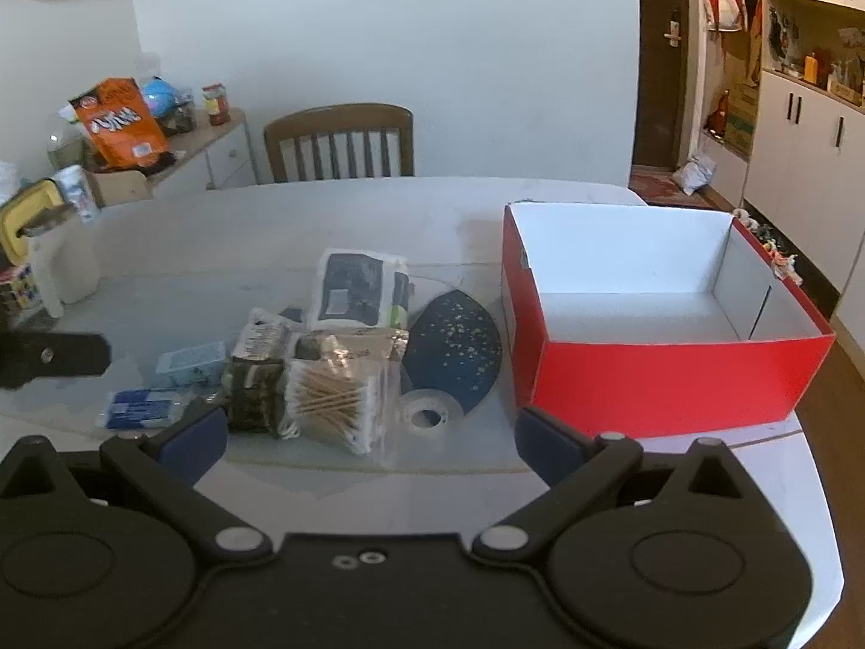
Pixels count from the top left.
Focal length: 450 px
Operator: Would the part of the red box at (649, 321) be in the half of this photo touching the neighbouring image if the neighbour went on the left?
Robot: no
Operator: Is the horizontal gap from the red box at (649, 321) to the left edge bigger than half the image width?
Robot: yes
